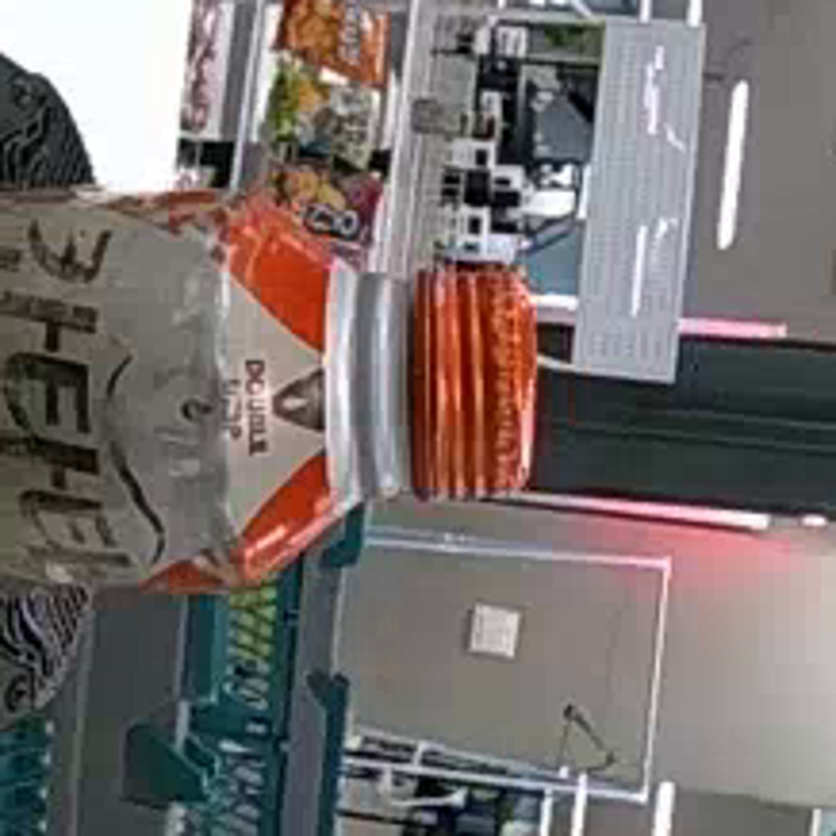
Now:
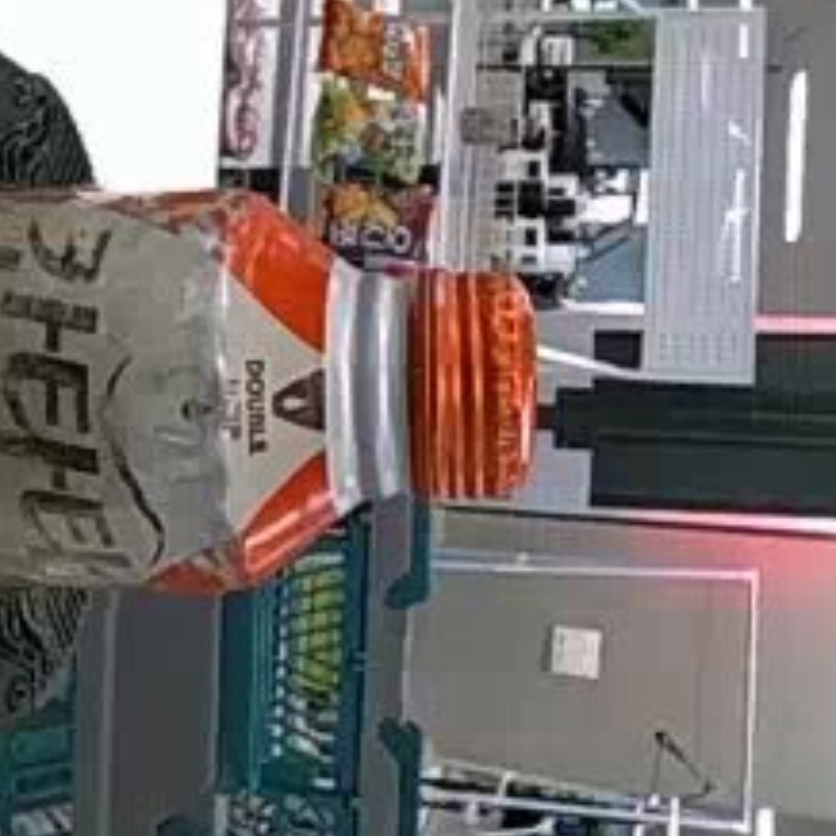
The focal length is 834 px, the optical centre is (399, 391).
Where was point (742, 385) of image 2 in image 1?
[664, 382]
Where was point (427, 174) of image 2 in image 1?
[377, 159]
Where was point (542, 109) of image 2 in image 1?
[493, 99]
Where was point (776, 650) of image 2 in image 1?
[683, 634]
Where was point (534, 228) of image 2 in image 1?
[479, 217]
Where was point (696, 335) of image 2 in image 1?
[624, 332]
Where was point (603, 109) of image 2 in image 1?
[553, 104]
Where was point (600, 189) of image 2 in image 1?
[544, 182]
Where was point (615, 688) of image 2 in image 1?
[530, 666]
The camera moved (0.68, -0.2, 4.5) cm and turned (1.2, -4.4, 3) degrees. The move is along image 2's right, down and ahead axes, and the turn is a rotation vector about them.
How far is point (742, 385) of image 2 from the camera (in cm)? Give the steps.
Match in image 1: (664, 382)
Lens distortion: small
With the camera's turn undone = (664, 382) rotated by (-1.2, 4.4, -3) degrees = (736, 384)
Disparity in x = 736 - 742 = -6 px, too small to triangulate
Estimated depth ≈ 147.6 cm
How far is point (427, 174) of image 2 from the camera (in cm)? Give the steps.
Match in image 1: (377, 159)
Lens distortion: small
With the camera's turn undone = (377, 159) rotated by (-1.2, 4.4, -3) degrees = (429, 177)
Disparity in y = 177 - 174 = 3 px, too small to triangulate
Estimated depth ≈ 167.0 cm
